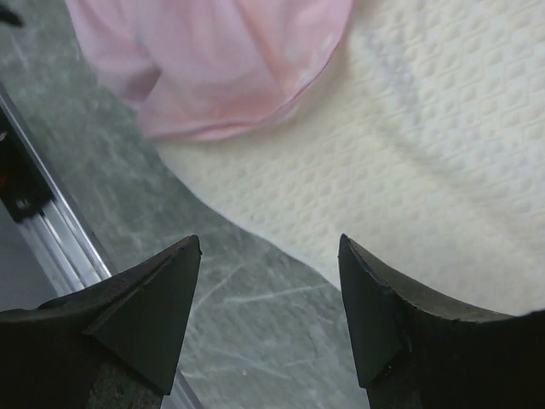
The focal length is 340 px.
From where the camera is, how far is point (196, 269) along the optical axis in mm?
144

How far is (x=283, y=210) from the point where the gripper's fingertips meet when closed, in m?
0.11

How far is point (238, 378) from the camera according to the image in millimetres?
373

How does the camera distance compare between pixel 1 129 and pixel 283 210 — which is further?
pixel 1 129

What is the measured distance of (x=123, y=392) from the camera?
80 millimetres

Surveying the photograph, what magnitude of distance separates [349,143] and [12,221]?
1.540 ft

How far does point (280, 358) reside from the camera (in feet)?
1.17

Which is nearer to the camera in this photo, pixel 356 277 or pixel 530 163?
pixel 356 277

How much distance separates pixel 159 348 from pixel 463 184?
215 millimetres

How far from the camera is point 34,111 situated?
429 mm

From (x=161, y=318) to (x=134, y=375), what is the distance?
20 mm

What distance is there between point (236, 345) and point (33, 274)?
30.3 centimetres

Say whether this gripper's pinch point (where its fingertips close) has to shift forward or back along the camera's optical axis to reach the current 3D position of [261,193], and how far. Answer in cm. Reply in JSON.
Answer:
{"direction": "forward", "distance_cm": 11.3}

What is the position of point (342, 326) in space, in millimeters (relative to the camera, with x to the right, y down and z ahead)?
(63, 124, 333)

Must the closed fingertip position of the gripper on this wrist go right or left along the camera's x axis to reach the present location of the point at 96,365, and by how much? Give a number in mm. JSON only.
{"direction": "left", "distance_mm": 32}

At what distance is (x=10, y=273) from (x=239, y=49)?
46.4 centimetres

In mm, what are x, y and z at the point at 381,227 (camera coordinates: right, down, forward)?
(74, 18, 242)

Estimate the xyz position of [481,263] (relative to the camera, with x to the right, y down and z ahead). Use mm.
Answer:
(138, 42, 226)

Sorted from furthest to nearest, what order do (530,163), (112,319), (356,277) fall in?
1. (530,163)
2. (356,277)
3. (112,319)

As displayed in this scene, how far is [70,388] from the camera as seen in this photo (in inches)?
2.50

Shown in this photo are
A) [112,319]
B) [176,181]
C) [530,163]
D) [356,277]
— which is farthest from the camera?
[176,181]

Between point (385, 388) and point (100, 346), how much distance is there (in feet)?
0.22

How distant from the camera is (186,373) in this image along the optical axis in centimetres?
39.3

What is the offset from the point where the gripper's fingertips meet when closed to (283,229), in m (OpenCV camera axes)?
(0.009, 0.002, 0.113)

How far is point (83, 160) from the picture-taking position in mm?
412

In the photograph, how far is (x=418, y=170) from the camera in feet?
0.77
